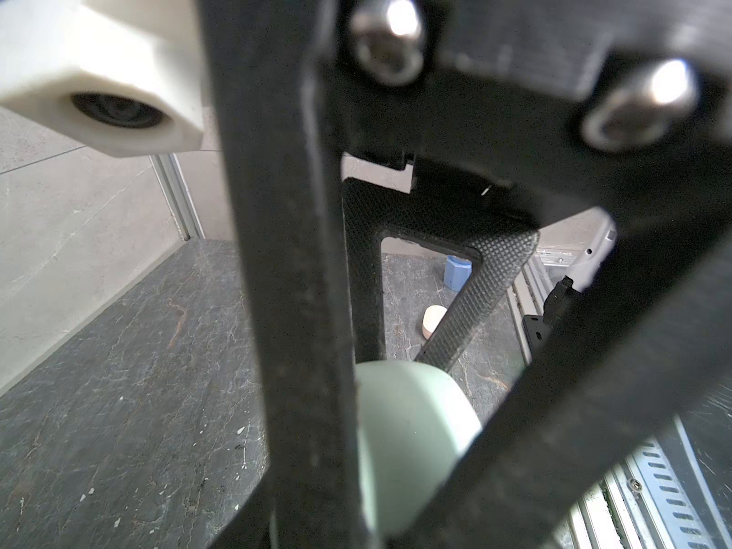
### Estimate how far from the lens point (x=420, y=294) is.
A: 0.856 meters
B: 0.569 meters
B: 0.569 meters

### Estimate how far from the lens point (x=176, y=232) is.
A: 1.598 meters
B: 0.768 meters
C: 1.108 meters
B: 0.768 meters

### Estimate how far from the lens point (x=680, y=428) is.
A: 0.177 meters
B: 0.357 meters
C: 0.252 meters
B: 0.357 meters

### Estimate how far from the lens point (x=175, y=391) is.
A: 0.828 meters
B: 0.441 meters
C: 1.555 meters
D: 2.921 meters
B: 0.441 meters

### Estimate how far from the lens point (x=722, y=401) is.
A: 0.378 meters
B: 0.197 meters
A: 0.378 meters

### Estimate how far from the lens point (x=239, y=383) is.
A: 0.117 meters
B: 0.445 meters
C: 0.060 meters
D: 0.229 meters
B: 0.445 meters

### How far off is point (x=60, y=429) from whoever took this picture?
A: 0.410 meters
B: 0.252 meters
C: 0.666 meters
A: 0.410 meters

